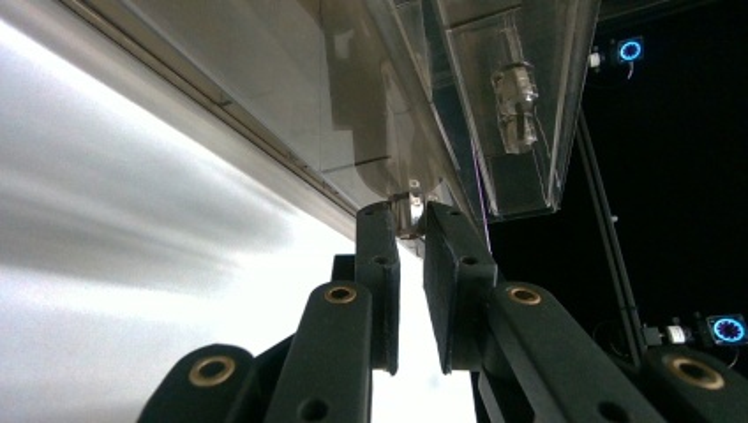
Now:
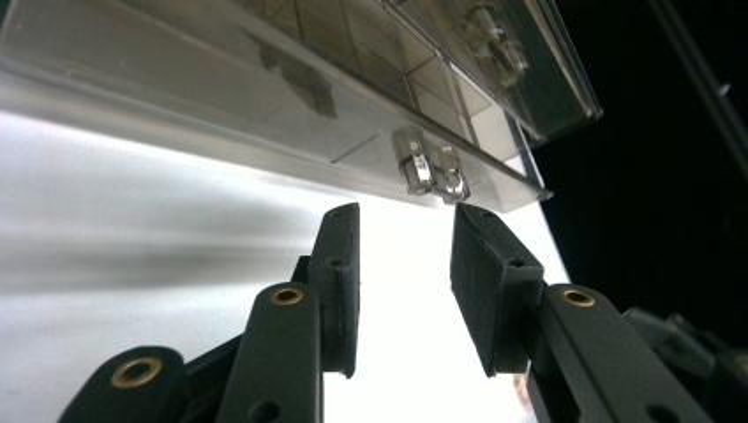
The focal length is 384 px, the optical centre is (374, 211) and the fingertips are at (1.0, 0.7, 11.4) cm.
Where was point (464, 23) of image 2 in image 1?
[501, 76]
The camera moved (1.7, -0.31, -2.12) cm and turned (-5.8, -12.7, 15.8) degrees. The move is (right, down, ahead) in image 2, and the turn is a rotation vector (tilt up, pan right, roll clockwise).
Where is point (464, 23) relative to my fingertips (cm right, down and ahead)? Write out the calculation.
In image 1: (501, 76)
Lens distortion: small
With the camera's turn undone = (501, 76) rotated by (5.8, 12.7, -15.8) degrees = (557, -32)
Disparity in x = 557 - 464 = 93 px
Pixels from centre = 557 - 374 = 183 px
Depth = (focal length · move right - pixels from centre · move ahead) / disparity = (384 · 1.7 - 183 · (-2.12)) / 93 = (652.8 - (-387.96)) / 93 = 1040.76 / 93 = 11.2 cm
Right of the camera = (x - centre x) · depth / focal length = (464 - 374) · 11.2 / 384 = 2.6 cm
Down from the camera = (y - centre y) · depth / focal length = (23 - 211) · 11.2 / 384 = -5.5 cm
Offset = (right, down, depth) - fingertips = (2.6, -5.5, 11.2) - (1.0, 0.7, 11.4) = (1.6, -6.2, -0.2) cm
Between the fingers? no
